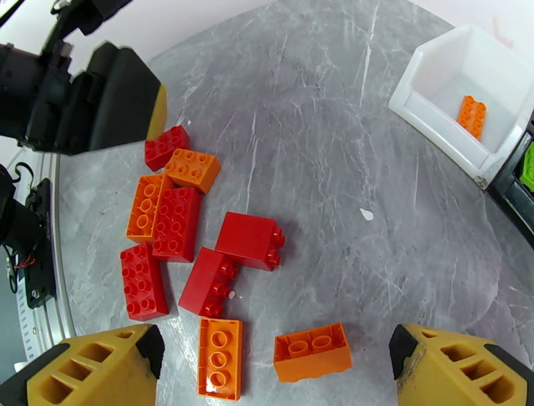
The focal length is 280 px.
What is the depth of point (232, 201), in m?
0.250
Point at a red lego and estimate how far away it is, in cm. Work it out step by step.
Location: (251, 240)
Edges: (219, 233), (280, 247)
Apparent size = √((280 − 219)² + (247 − 233)²) = 63 px
Physical size ≈ 4.6 cm
Depth = focal length × physical size / apparent size = 280 × 4.6 / 63 = 20.4 cm
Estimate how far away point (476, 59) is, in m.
0.236
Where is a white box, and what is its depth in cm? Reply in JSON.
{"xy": [462, 62], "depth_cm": 25.4}
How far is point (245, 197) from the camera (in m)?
0.250
